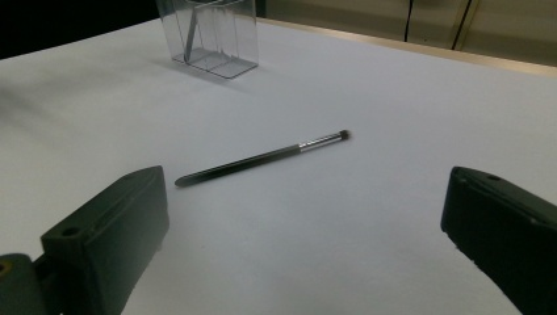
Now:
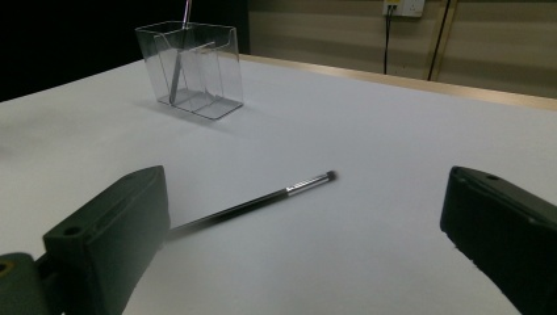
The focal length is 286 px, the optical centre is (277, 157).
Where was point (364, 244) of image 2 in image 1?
[371, 199]
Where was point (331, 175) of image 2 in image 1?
[344, 134]
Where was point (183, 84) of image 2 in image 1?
[198, 44]
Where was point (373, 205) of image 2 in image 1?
[383, 164]
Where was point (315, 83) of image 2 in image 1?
[332, 47]
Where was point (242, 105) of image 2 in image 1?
[257, 66]
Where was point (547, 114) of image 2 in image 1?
out of view
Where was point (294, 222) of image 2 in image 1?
[304, 176]
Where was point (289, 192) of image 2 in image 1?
[301, 148]
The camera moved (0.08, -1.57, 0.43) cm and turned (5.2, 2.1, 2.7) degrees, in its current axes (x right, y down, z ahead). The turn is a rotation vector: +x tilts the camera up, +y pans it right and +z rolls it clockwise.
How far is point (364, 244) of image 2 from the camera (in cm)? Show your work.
Match in image 1: (371, 199)
Lens distortion: small
Without the rotation = (371, 199) rotated by (-5.2, -2.1, -2.7) degrees = (363, 221)
Shift in y = 221 - 244 = -23 px
Pixels from centre = 221 - 157 = 64 px
Depth = (focal length × move down - pixels from centre × move ahead) / shift = (286 × (-1.57) - 64 × 0.43) / (-23) = (-449.02 - 27.52) / (-23) = -476.54 / (-23) = 20.7 cm
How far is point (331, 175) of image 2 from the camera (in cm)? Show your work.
Match in image 1: (344, 134)
Lens distortion: small
Without the rotation = (344, 134) rotated by (-5.2, -2.1, -2.7) degrees = (332, 157)
Shift in y = 157 - 175 = -18 px
Pixels from centre = 157 - 157 = 0 px
Depth = (focal length × move down - pixels from centre × move ahead) / shift = (286 × (-1.57) - 0 × 0.43) / (-18) = (-449.02 - 0) / (-18) = -449.02 / (-18) = 24.9 cm
